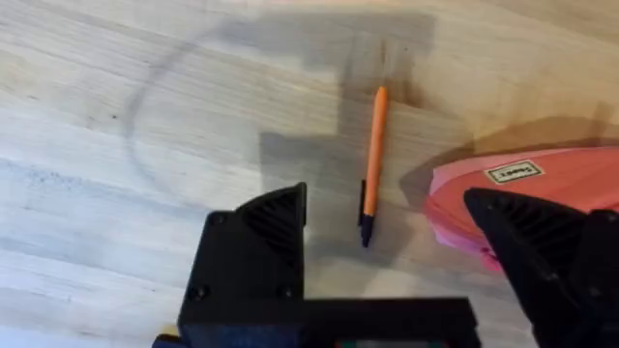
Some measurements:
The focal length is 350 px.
(1) For this image, determine the depth of pixel (54, 135). Give it in centimeters.
Solution: 31.3 cm
(2) Distance of the orange pen @ (372, 159) from the lens, in centimeters?
Solution: 31.2 cm
(3) Depth reading at pixel (138, 181), in centimeters?
Solution: 32.2 cm
(4) So how far is the orange pen @ (372, 159) from pixel (87, 156), in centimeters?
Solution: 25.6 cm
